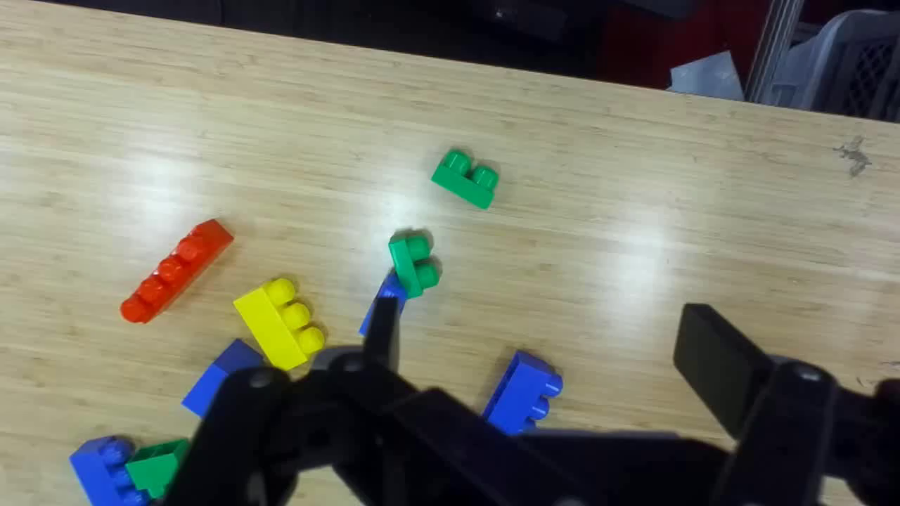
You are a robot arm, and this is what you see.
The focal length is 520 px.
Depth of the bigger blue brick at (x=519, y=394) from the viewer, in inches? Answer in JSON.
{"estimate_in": 21.9}
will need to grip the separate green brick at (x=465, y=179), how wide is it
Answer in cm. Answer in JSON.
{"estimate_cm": 6.1}
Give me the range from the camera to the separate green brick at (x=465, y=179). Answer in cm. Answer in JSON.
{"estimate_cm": 49.6}
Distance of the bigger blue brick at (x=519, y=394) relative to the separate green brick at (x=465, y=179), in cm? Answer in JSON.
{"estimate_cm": 23.9}
